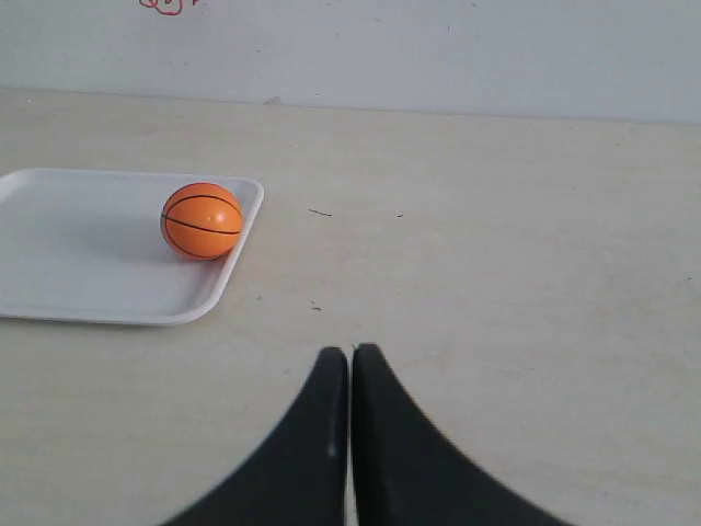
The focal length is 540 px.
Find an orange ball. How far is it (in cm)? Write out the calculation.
Position in the image: (202, 220)
Endpoints: (166, 205), (239, 236)
Size in the image = √((239 - 166)² + (236 - 205)²) = 79 px
True size ≈ 5.8 cm
Distance from the camera = focal length × true size / size in the image = 540 × 5.8 / 79 = 39.6 cm
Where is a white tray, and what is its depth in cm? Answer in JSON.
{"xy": [66, 252], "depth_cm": 43.9}
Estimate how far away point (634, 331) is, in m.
0.361
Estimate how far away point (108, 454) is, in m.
0.296
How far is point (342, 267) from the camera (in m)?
0.419
